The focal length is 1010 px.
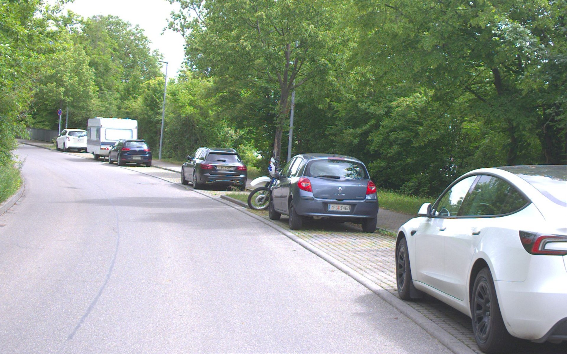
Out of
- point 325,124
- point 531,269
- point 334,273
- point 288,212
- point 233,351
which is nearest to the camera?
point 531,269

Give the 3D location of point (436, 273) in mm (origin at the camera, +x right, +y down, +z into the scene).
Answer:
(1463, 940, 9547)

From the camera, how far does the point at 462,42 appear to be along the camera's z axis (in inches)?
786

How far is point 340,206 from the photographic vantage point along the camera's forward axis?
62.7ft

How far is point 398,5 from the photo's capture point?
23.5m

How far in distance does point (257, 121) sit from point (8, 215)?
23.6 m

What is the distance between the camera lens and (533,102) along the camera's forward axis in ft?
64.5

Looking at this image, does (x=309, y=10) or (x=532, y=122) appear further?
(x=309, y=10)

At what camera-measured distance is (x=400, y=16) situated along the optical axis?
2058 cm

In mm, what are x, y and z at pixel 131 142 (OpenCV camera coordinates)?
(-7865, -1632, 53124)

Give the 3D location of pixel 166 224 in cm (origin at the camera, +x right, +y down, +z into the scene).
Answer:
(-237, 104, 2080)

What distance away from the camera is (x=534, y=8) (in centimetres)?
1811

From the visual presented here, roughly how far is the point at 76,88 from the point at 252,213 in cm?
5526

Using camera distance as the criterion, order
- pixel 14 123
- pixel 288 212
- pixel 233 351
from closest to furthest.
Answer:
pixel 233 351 < pixel 288 212 < pixel 14 123

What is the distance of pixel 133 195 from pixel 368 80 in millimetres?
7795

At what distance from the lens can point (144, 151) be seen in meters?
53.2

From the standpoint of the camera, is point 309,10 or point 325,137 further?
point 325,137

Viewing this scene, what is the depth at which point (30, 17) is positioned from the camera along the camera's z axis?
1163 inches

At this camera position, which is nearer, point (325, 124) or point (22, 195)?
point (22, 195)

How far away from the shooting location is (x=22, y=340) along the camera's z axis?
840cm

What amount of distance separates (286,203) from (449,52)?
4539 mm

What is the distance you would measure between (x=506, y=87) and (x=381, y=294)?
12380 millimetres

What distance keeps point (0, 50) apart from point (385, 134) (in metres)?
15.0
